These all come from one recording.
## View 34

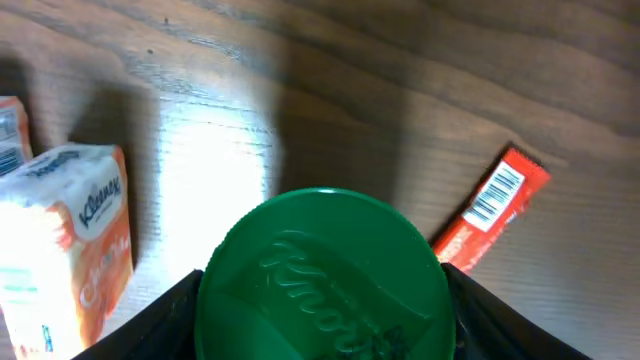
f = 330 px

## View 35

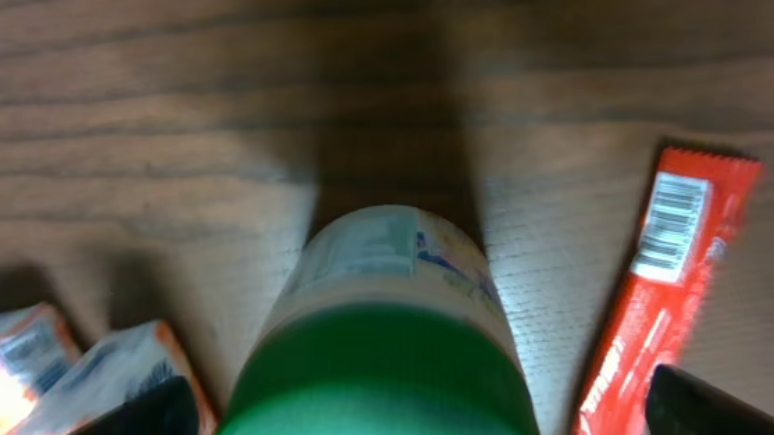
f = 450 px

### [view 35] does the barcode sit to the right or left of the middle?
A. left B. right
B

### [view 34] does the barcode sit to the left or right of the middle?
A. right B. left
A

